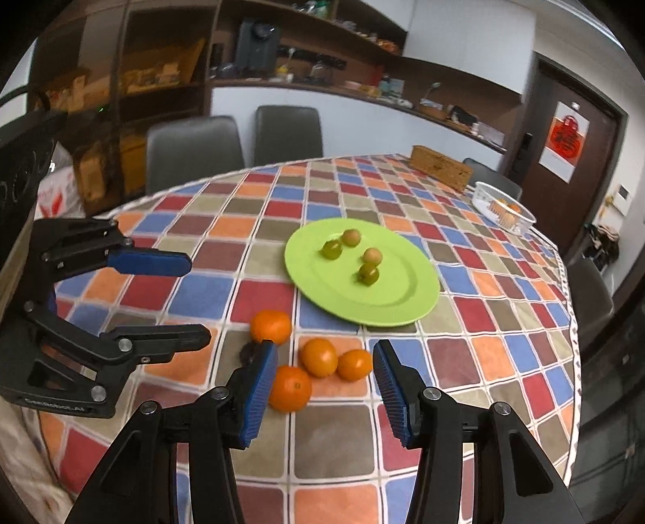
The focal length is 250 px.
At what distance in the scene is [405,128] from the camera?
1.80 m

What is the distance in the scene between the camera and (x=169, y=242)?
33.4 cm

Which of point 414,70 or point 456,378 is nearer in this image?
point 456,378

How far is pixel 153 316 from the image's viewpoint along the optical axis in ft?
0.76

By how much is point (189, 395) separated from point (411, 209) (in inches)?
22.55

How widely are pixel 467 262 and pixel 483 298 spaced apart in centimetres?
9.9

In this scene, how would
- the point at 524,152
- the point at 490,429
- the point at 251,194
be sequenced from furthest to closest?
1. the point at 524,152
2. the point at 251,194
3. the point at 490,429

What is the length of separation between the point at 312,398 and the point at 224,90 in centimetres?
112.5

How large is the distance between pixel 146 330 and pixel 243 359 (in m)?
0.13

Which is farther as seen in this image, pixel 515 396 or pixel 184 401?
pixel 515 396

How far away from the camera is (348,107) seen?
4.460 ft

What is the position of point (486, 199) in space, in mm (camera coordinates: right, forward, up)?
(533, 680, 215)

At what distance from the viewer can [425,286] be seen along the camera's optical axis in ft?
1.07

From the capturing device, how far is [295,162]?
0.70 meters

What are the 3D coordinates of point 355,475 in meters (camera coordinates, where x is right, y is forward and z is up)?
(0.027, 0.148, -0.173)

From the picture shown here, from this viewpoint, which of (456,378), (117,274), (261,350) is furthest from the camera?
(117,274)

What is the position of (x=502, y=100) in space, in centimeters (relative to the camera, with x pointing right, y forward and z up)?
(144.7, 132.2, 135.5)

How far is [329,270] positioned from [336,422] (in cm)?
19.8

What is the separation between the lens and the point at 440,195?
0.74m

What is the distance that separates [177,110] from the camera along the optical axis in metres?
1.14

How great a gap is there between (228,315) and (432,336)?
24.2 cm

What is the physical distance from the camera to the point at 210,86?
0.78 m

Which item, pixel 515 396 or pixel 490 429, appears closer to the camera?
pixel 490 429
